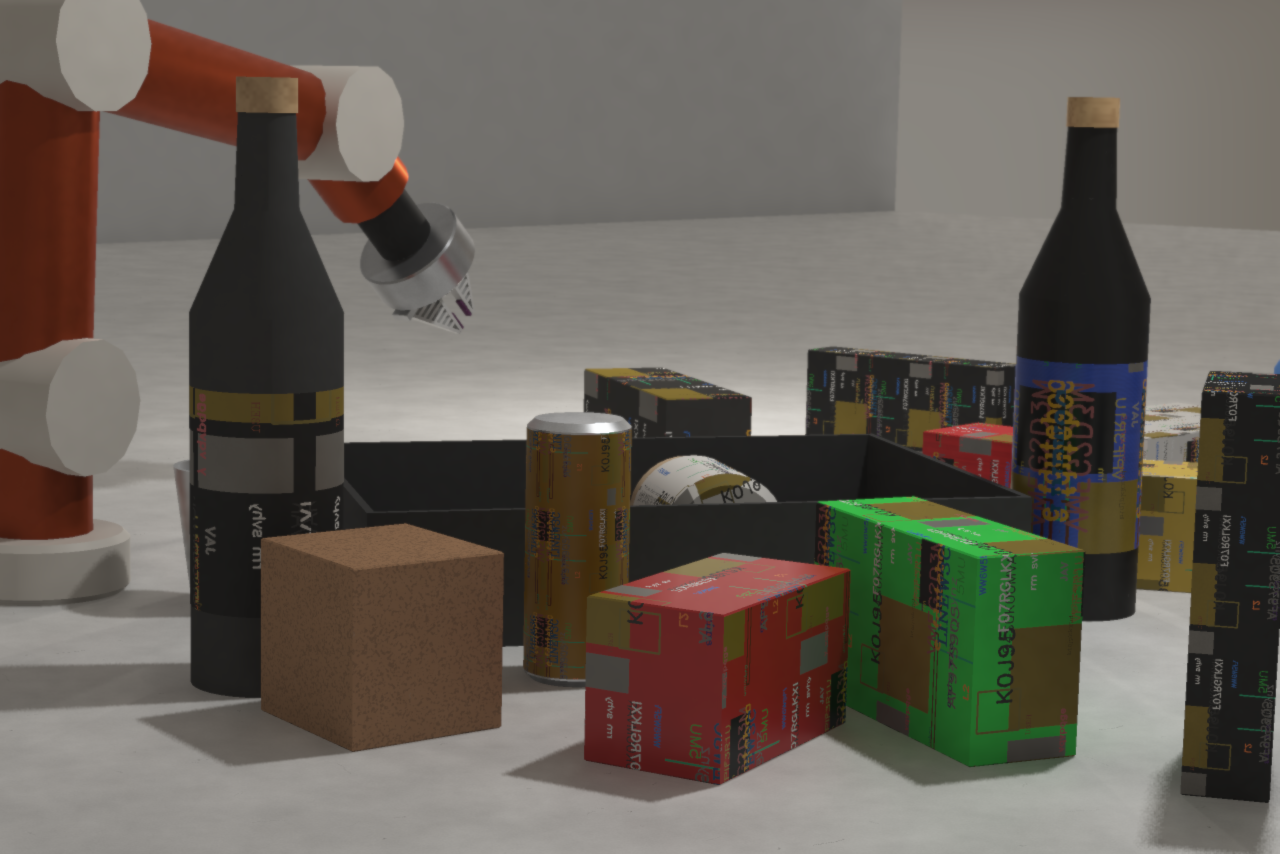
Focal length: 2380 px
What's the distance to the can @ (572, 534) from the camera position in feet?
3.9 ft.
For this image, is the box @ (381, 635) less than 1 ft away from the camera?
No.
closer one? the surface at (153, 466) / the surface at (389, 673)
The surface at (389, 673).
